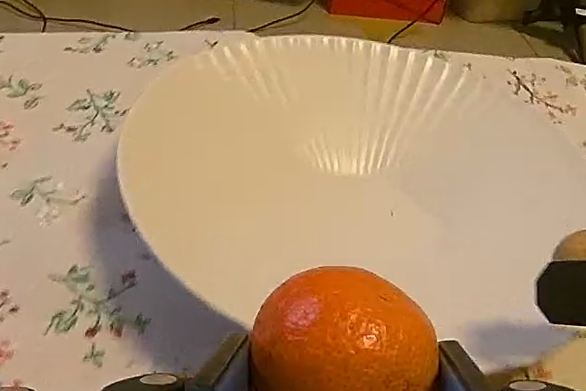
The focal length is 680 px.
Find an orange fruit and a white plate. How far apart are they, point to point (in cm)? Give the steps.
Orange fruit: pixel (344, 355), depth ≈ 12.8 cm
White plate: pixel (273, 158), depth ≈ 31.0 cm
Offset across the image ≈ 5.7 cm
Depth offset = 31.0 - 12.8 = 18.2 cm
Total distance = sqrt(offset across the image^2 + depth offset^2) = sqrt(5.7^2 + 18.2^2) = 19.1 cm
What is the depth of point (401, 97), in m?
0.346
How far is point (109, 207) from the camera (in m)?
0.281
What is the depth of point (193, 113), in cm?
29.2
